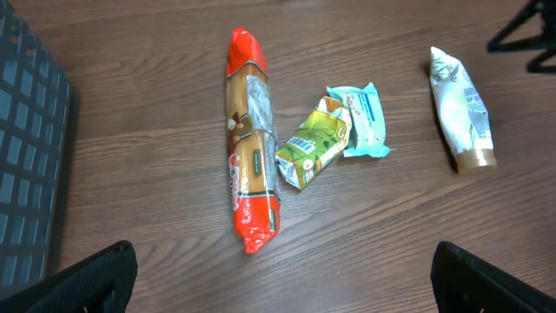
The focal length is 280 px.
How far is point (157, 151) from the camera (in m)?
0.40
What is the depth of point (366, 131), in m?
0.39
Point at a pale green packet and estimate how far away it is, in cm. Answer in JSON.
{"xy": [367, 135], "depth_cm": 38.9}
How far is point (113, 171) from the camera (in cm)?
38.2
